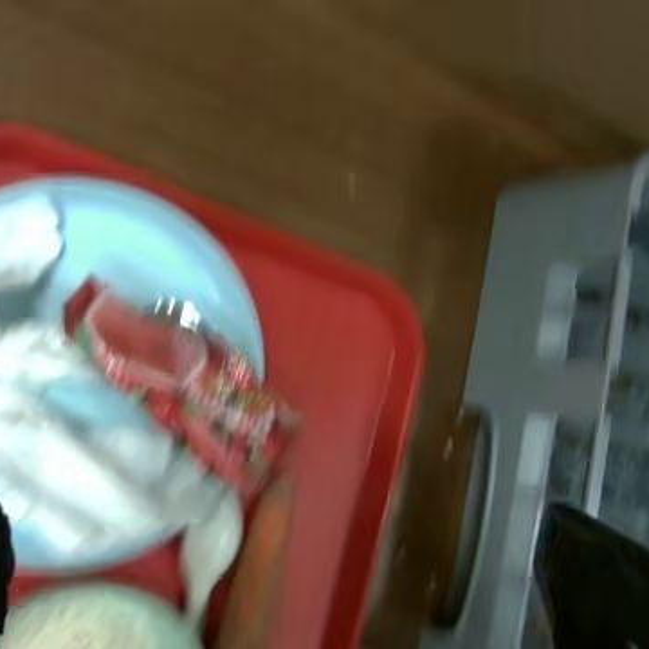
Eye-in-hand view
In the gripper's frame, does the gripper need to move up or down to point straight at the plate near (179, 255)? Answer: down
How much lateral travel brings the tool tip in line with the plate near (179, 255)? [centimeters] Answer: left 5.2 centimeters
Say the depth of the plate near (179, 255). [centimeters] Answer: 31.0 centimeters
